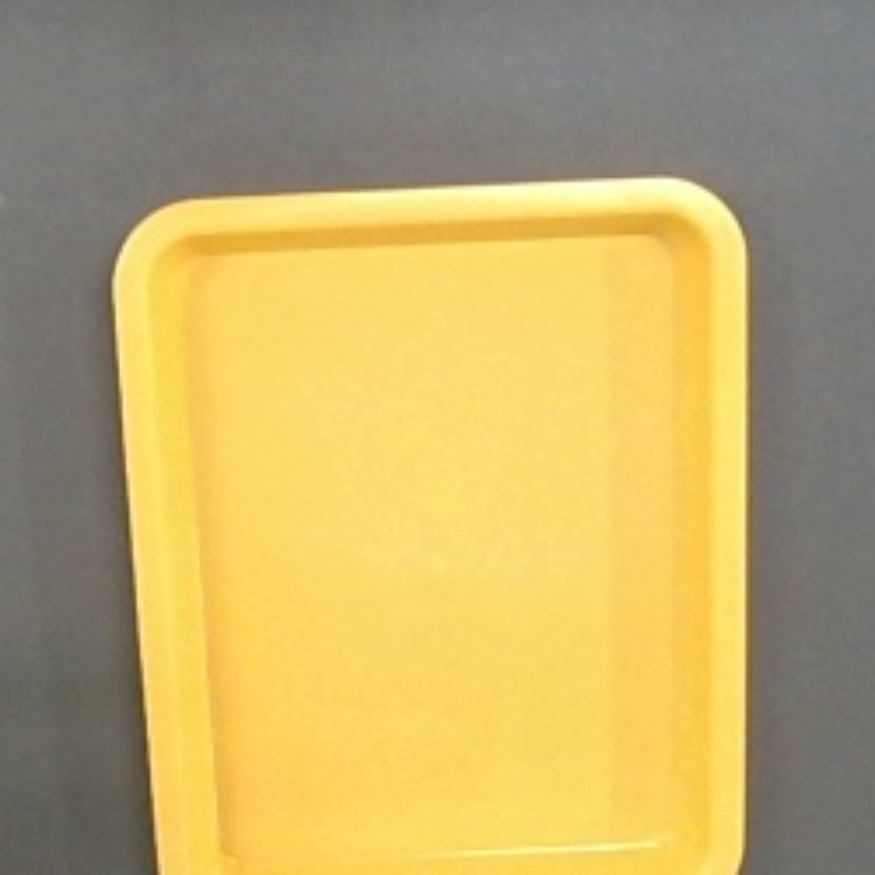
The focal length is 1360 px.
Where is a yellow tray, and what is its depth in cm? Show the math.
Pixel: (439, 551)
Edge pixels: (136, 575), (748, 547)
Size in the image = √((748 − 136)² + (575 − 547)²) = 613 px
Actual size ≈ 26.5 cm
Depth = focal length × actual size / size in the image = 1360 × 26.5 / 613 = 58.8 cm
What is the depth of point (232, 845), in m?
0.640
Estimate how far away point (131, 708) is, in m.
0.632
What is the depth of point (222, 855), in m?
0.638
